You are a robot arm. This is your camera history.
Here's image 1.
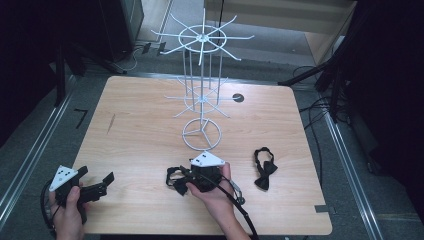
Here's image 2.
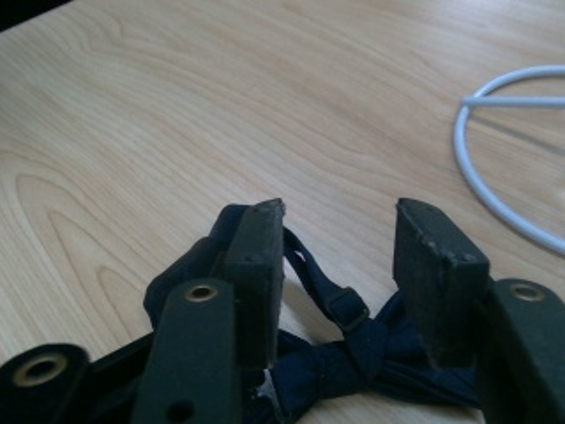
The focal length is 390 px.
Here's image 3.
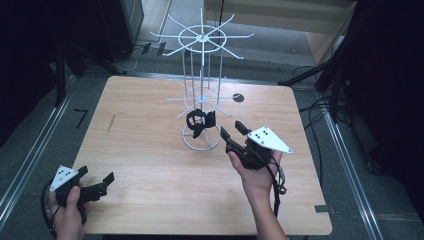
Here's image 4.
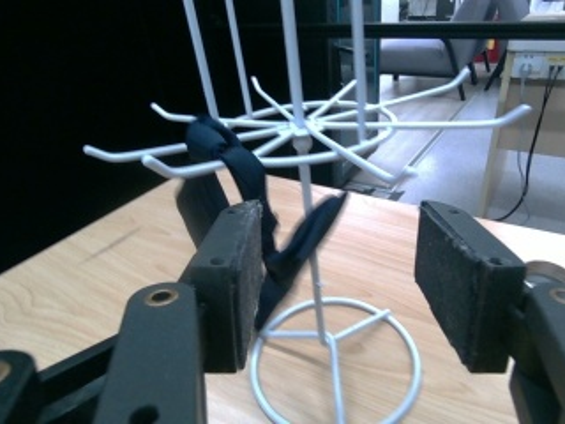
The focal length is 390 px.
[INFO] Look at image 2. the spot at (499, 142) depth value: 192 millimeters
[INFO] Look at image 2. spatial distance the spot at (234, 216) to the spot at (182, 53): 174 millimeters
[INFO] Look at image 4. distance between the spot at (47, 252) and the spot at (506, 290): 552 millimeters
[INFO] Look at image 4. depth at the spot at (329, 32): 1125 millimeters
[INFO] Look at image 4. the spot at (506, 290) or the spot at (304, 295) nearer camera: the spot at (506, 290)
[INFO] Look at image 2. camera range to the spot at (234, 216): 154 millimeters
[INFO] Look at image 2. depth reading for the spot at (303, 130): 215 millimeters
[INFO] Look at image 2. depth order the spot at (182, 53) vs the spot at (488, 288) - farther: the spot at (182, 53)
